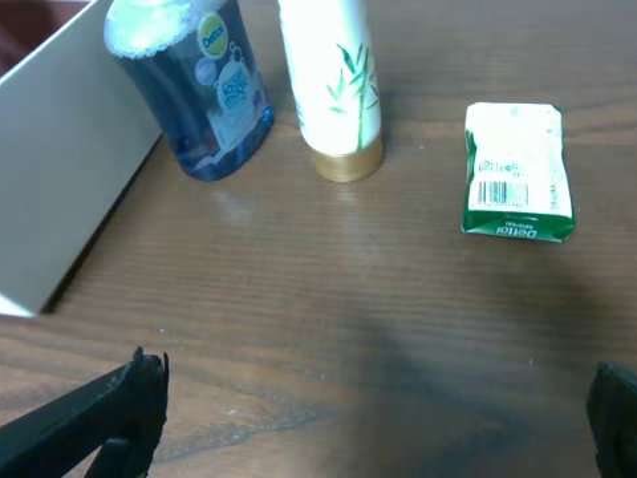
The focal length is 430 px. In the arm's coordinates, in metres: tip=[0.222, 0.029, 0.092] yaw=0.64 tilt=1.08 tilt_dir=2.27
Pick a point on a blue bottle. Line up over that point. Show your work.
Blue bottle: pixel (177, 41)
Going straight down, the gripper lands at: (401, 472)
Offset right in the picture ~ -0.102 m
Offset up in the picture ~ 0.177 m
Picture right, in the arm's axes = (cos(yaw), sin(yaw)) = (cos(0.64), sin(0.64)) = (0.802, 0.597)
Picture up, in the arm's axes = (-sin(yaw), cos(yaw)) = (-0.597, 0.802)
Move = offset right * picture right + offset up * picture up = -0.102 * (0.802, 0.597) + 0.177 * (-0.597, 0.802) = (-0.187, 0.081) m
Goal = tip + move = (0.222, 0.029) + (-0.187, 0.081) = (0.035, 0.110) m
Length of the move = sqrt((-0.187)**2 + 0.081**2) = 0.204 m
Already lined up (within 0.02 m)? 0.204 >= 0.02, so no
